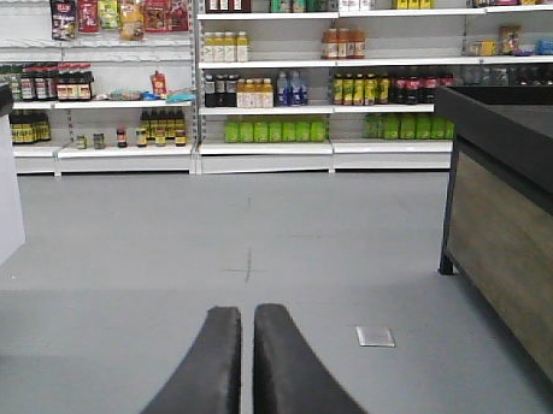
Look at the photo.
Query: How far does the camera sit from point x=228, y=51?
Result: I'd say 3.76 m.
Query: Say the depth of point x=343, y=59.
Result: Roughly 3.88 m from the viewpoint.
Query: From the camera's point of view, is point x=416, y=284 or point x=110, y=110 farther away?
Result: I think point x=110, y=110.
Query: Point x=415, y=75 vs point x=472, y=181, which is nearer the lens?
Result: Point x=472, y=181, I think.
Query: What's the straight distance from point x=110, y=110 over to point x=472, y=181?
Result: The distance is about 2.76 m.
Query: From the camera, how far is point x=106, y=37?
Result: 3.98 m, roughly.
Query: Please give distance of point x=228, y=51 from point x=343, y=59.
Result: Looks like 0.75 m.
